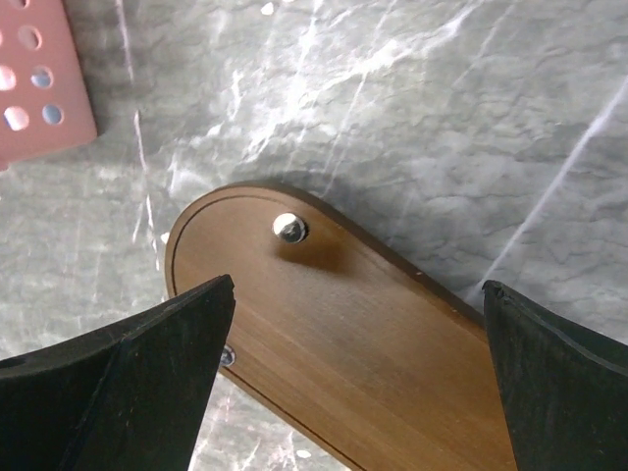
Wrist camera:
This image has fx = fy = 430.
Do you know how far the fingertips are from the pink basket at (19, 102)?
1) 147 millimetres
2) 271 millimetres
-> 1
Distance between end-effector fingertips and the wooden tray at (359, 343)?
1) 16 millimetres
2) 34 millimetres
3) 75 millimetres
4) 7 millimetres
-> 2
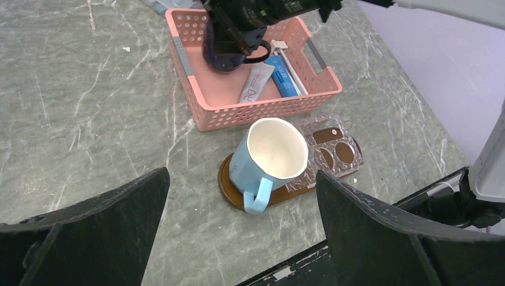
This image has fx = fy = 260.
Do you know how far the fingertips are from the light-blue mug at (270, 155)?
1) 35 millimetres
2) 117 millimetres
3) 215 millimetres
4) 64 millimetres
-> 3
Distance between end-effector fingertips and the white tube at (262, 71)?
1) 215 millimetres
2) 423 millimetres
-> 2
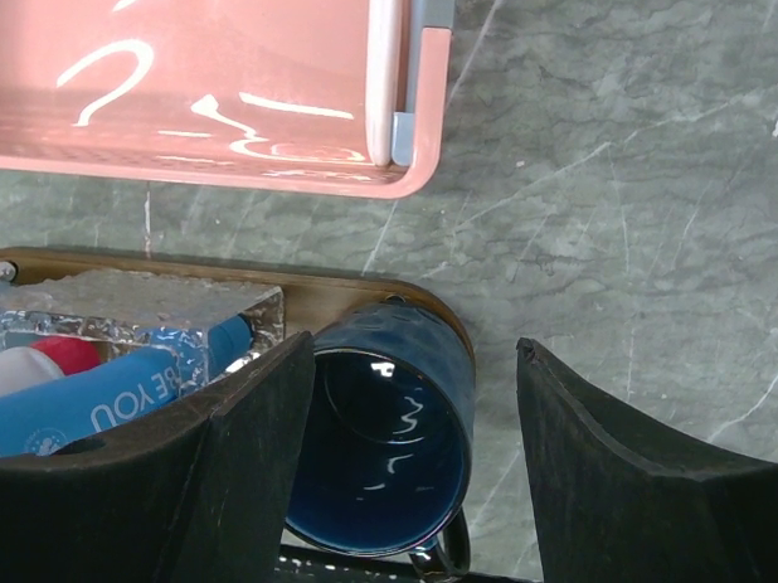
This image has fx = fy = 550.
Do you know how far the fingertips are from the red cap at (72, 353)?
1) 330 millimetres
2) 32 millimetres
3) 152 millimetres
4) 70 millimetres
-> 3
